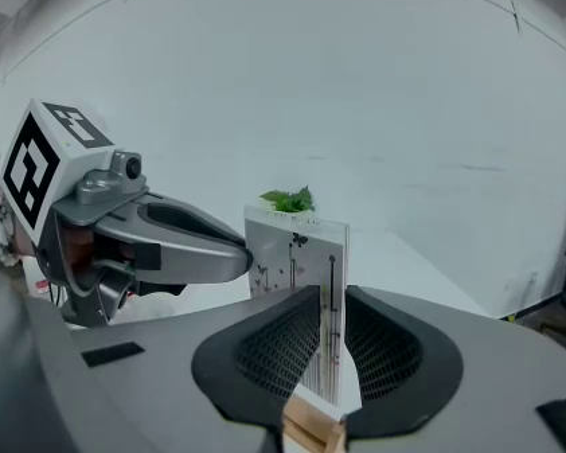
[request] What depth does the camera see the point at <192, 65> at? Reply in plain English.
[reply] The camera depth at the point at <192, 65> is 28.4 in.
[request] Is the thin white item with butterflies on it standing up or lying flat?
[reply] Standing upright
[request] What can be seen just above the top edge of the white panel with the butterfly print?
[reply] Some green leaves show just above its top edge.
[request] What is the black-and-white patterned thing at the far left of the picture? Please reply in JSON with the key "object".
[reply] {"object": "cube with square fiducial markers"}
